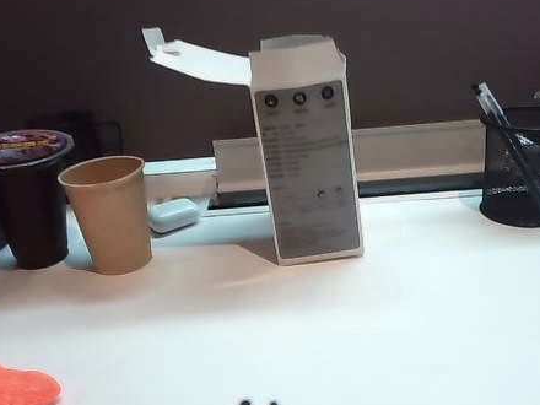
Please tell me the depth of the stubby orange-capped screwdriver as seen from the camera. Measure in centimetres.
not in this picture
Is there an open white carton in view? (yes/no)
yes
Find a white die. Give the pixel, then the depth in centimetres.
not in this picture
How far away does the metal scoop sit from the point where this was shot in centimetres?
not in this picture
